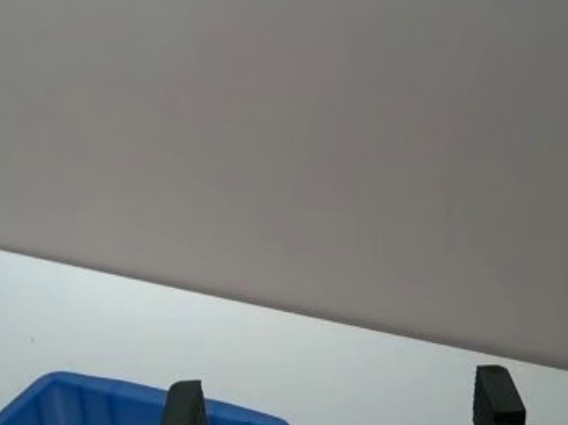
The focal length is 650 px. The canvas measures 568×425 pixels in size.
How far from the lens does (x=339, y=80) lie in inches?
22.35

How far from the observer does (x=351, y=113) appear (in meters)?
0.573

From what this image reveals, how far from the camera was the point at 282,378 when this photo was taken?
21.83 inches

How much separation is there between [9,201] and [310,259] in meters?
0.386

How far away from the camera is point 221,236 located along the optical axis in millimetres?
677

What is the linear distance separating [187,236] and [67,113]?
7.20 inches

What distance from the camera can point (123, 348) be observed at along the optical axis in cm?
60.3

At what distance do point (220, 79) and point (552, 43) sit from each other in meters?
0.296

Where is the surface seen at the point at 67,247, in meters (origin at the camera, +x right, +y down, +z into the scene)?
(-0.253, 0.042, 0.772)

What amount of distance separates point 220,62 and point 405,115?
0.182 metres

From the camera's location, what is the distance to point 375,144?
0.574 m

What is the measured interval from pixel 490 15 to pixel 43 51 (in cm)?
45.3

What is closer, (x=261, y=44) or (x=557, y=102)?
(x=557, y=102)

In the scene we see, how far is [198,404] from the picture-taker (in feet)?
0.522

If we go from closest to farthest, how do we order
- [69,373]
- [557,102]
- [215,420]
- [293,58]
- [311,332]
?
[215,420] → [69,373] → [557,102] → [293,58] → [311,332]

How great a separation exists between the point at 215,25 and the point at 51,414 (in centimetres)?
35.9

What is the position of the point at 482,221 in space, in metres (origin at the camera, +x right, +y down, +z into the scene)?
(0.174, 0.008, 0.557)

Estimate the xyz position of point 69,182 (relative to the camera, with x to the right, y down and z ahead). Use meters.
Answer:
(-0.239, -0.034, 0.735)

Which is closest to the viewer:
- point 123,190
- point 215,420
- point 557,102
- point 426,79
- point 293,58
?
point 215,420

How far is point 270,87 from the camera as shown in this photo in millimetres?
596

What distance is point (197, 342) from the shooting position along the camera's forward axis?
1.998 ft

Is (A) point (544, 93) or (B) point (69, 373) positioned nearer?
(B) point (69, 373)
